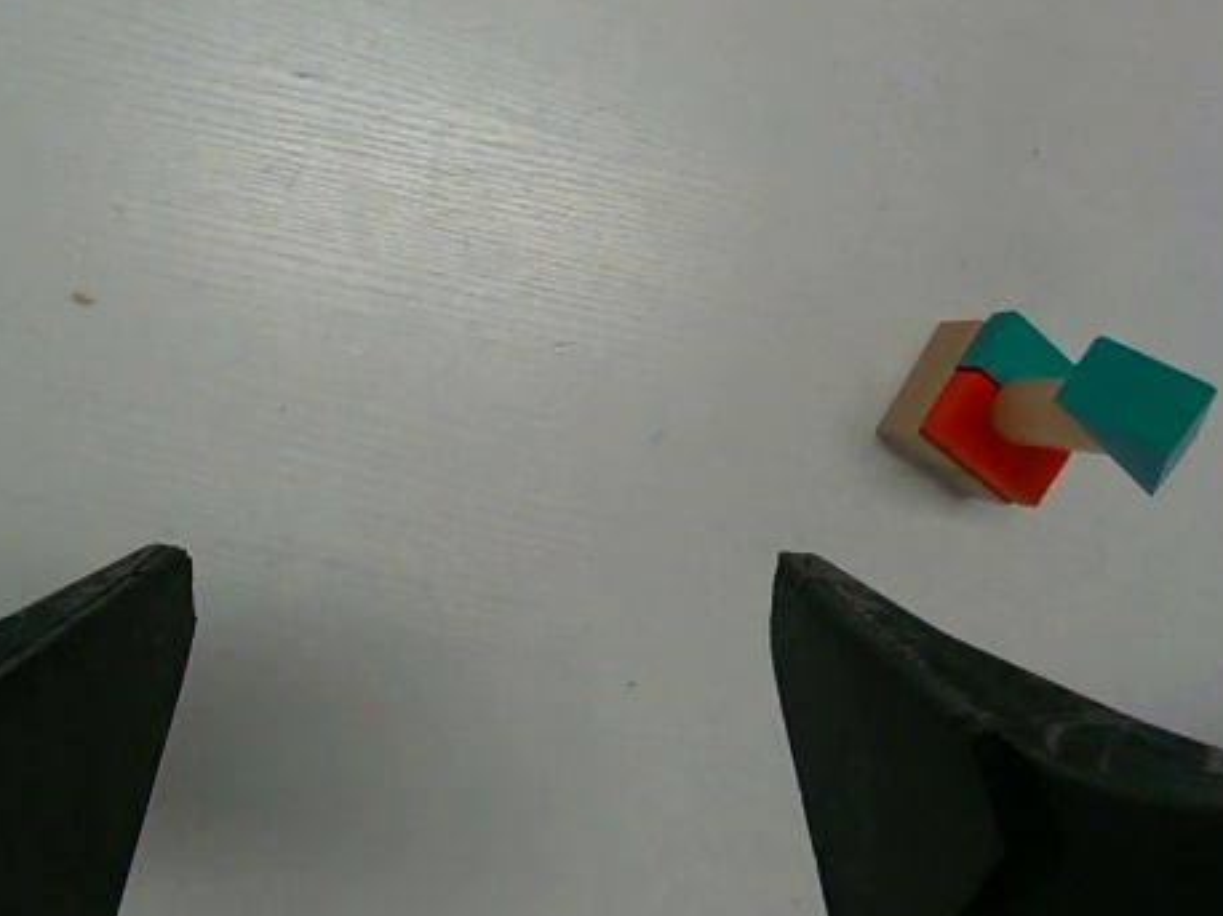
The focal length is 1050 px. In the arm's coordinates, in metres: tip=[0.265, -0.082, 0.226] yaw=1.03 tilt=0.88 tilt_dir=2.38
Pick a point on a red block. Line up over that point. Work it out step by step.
Red block: pixel (1018, 471)
Where the gripper would land: (337, 485)
Offset right in the picture ≈ 0.236 m
Offset up in the picture ≈ 0.005 m
Picture right, in the arm's axes = (cos(yaw), sin(yaw)) = (cos(1.03), sin(1.03)) = (0.515, 0.857)
Picture up, in the arm's axes = (-sin(yaw), cos(yaw)) = (-0.857, 0.515)
Move = offset right × picture right + offset up × picture up = 0.236 × (0.515, 0.857) + 0.005 × (-0.857, 0.515) = (0.117, 0.205) m
Target = tip + move = (0.265, -0.082) + (0.117, 0.205) = (0.382, 0.123) m
Distance to move = √(0.117² + 0.205²) = 0.236 m
Already lined up (within 0.02 m)? 0.236 ≥ 0.02, so no
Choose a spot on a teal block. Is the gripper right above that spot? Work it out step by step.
Teal block: pixel (1141, 407)
Where the gripper would land: (337, 485)
Offset right in the picture ≈ 0.223 m
Offset up in the picture ≈ 0.027 m
Picture right, in the arm's axes = (cos(yaw), sin(yaw)) = (cos(1.03), sin(1.03)) = (0.515, 0.857)
Picture up, in the arm's axes = (-sin(yaw), cos(yaw)) = (-0.857, 0.515)
Move = offset right × picture right + offset up × picture up = 0.223 × (0.515, 0.857) + 0.027 × (-0.857, 0.515) = (0.092, 0.205) m
Target = tip + move = (0.265, -0.082) + (0.092, 0.205) = (0.357, 0.123) m
Distance to move = √(0.092² + 0.205²) = 0.225 m
Lined up (within 0.02 m)? 0.225 ≥ 0.02, so no
